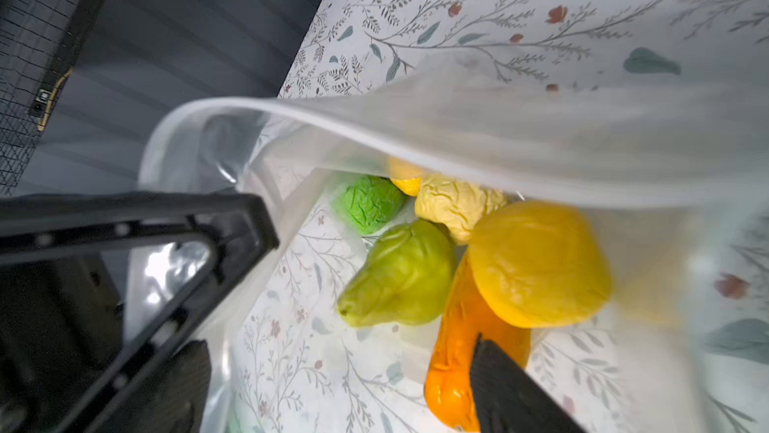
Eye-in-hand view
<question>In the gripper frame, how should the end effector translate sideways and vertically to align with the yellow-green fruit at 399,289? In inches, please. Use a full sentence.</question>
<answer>To center the yellow-green fruit at 399,289 on the tool axis, the gripper moves 1.6in right and 3.0in down.</answer>
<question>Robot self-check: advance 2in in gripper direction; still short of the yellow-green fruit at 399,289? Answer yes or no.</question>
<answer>Yes.</answer>
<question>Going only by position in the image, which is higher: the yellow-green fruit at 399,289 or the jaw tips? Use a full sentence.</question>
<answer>In the image, the yellow-green fruit at 399,289 appears higher than the jaw tips.</answer>
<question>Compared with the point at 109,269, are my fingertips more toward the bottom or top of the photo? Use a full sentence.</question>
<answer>The fingertips are closer to the bottom edge than the point at 109,269.</answer>
